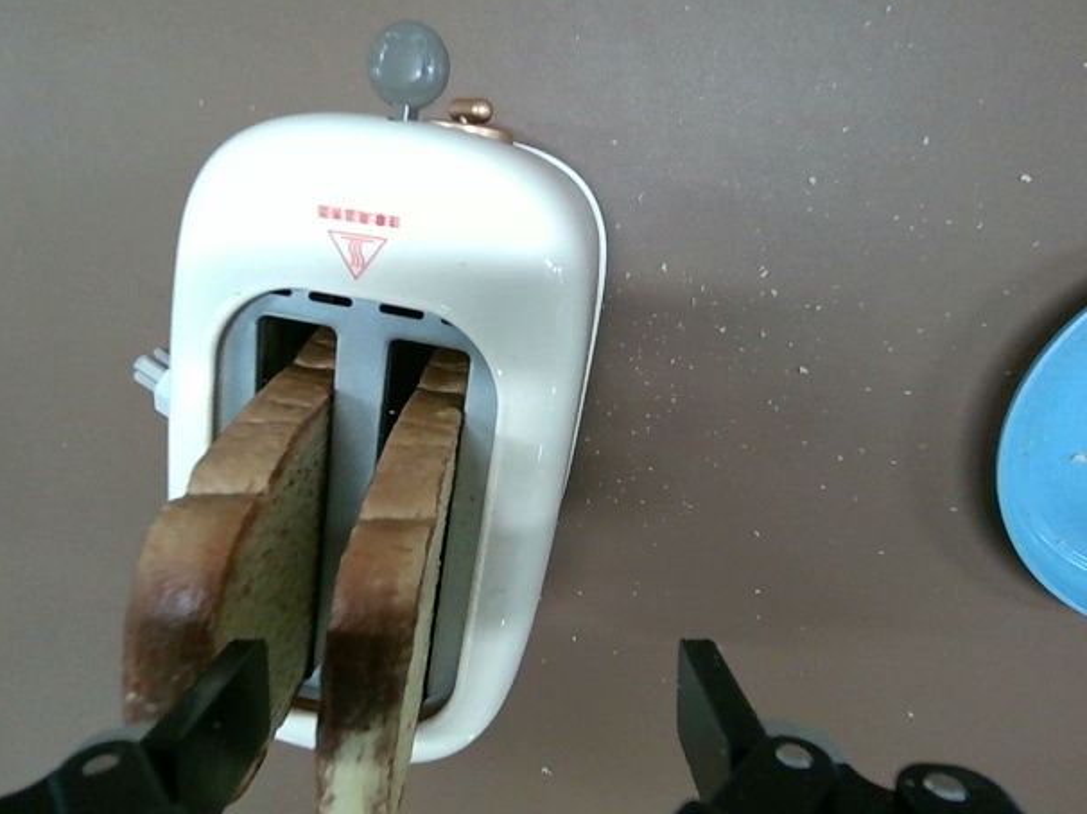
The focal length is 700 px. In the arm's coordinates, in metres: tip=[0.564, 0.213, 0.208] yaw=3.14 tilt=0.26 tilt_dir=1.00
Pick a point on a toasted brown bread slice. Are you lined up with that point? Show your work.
Toasted brown bread slice: pixel (228, 563)
Going straight down, the gripper lands at: (509, 540)
Gap right in the image: about -0.054 m
Gap up in the image: about 0.025 m (as if seen from straight overhead; perspective puts the point's pixel below the landing spot)
Image right, in the arm's axes = (cos(yaw), sin(yaw)) = (cos(3.14), sin(3.14)) = (-1.000, 0.002)
Image up, in the arm's axes = (-sin(yaw), cos(yaw)) = (-0.002, -1.000)
Move = gap right * image right + gap up * image up = -0.054 * (-1.000, 0.002) + 0.025 * (-0.002, -1.000) = (0.054, -0.025) m
Target = tip + move = (0.564, 0.213) + (0.054, -0.025) = (0.618, 0.188) m
Distance to move = sqrt(0.054^2 + (-0.025)^2) = 0.060 m
Lined up (within 0.02 m)? 0.060 >= 0.02, so no
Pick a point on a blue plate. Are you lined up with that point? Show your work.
Blue plate: pixel (1041, 472)
Going straight down, the gripper lands at: (509, 540)
Gap right in the image: about 0.240 m
Gap up in the image: about -0.036 m (as if seen from straight overhead; perspective puts the point's pixel above the landing spot)
Image right, in the arm's axes = (cos(yaw), sin(yaw)) = (cos(3.14), sin(3.14)) = (-1.000, 0.002)
Image up, in the arm's axes = (-sin(yaw), cos(yaw)) = (-0.002, -1.000)
Move = gap right * image right + gap up * image up = 0.240 * (-1.000, 0.002) + (-0.036) * (-0.002, -1.000) = (-0.240, 0.036) m
Target = tip + move = (0.564, 0.213) + (-0.240, 0.036) = (0.324, 0.249) m
Distance to move = sqrt((-0.240)^2 + 0.036^2) = 0.243 m
Lined up (within 0.02 m)? 0.243 >= 0.02, so no
